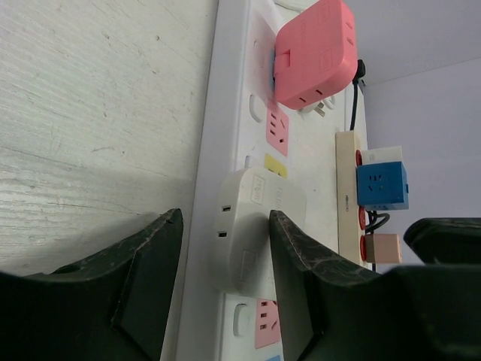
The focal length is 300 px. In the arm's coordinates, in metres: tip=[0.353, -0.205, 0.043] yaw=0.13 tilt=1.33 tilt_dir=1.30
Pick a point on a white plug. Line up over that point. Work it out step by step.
White plug: at (241, 270)
Spot straight below the gripper: (224, 216)
Offset right in the image ≈ 0.004 m
Offset up in the image ≈ -0.027 m
Image right, in the arm's axes = (cos(yaw), sin(yaw)) = (cos(0.13), sin(0.13)) = (0.992, 0.130)
Image up, in the arm's axes = (-sin(yaw), cos(yaw)) = (-0.130, 0.992)
Move = offset right * image right + offset up * image up = 0.004 * (0.992, 0.130) + (-0.027) * (-0.130, 0.992) = (0.007, -0.026) m
Goal = tip + move = (0.353, -0.205) + (0.007, -0.026) = (0.360, -0.231) m
Distance to move = sqrt(0.007^2 + (-0.026)^2) = 0.027 m
Lined up already (within 0.02 m)? 0.027 >= 0.02, so no
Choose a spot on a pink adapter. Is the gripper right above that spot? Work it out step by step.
Pink adapter: at (316, 50)
Spot straight below the gripper: (224, 216)
Offset right in the image ≈ 0.040 m
Offset up in the image ≈ 0.104 m
Image right, in the arm's axes = (cos(yaw), sin(yaw)) = (cos(0.13), sin(0.13)) = (0.992, 0.130)
Image up, in the arm's axes = (-sin(yaw), cos(yaw)) = (-0.130, 0.992)
Move = offset right * image right + offset up * image up = 0.040 * (0.992, 0.130) + 0.104 * (-0.130, 0.992) = (0.026, 0.108) m
Goal = tip + move = (0.353, -0.205) + (0.026, 0.108) = (0.379, -0.097) m
Distance to move = sqrt(0.026^2 + 0.108^2) = 0.111 m
Lined up (within 0.02 m)? 0.111 >= 0.02, so no
